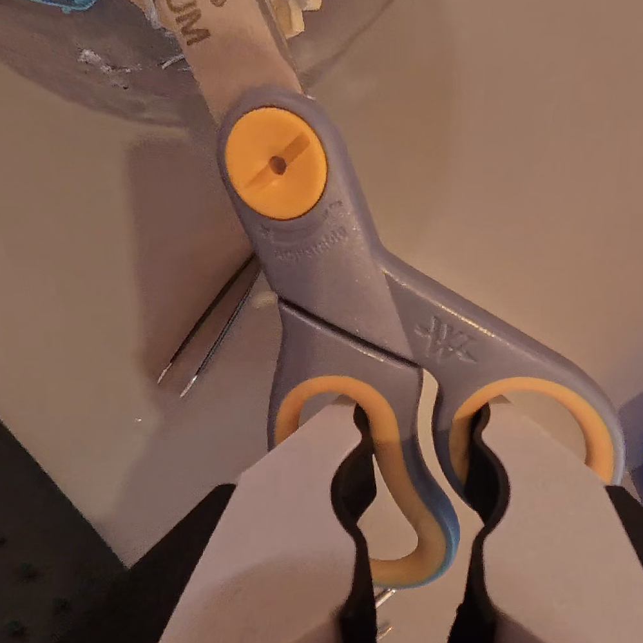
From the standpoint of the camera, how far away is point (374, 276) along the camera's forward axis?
0.344 ft

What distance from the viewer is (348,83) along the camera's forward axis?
10.69 inches

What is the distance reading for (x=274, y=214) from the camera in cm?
10.4

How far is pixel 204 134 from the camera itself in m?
0.27

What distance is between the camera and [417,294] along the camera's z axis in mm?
105

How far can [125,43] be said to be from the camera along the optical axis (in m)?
0.27

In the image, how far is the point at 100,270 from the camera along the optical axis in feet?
0.90
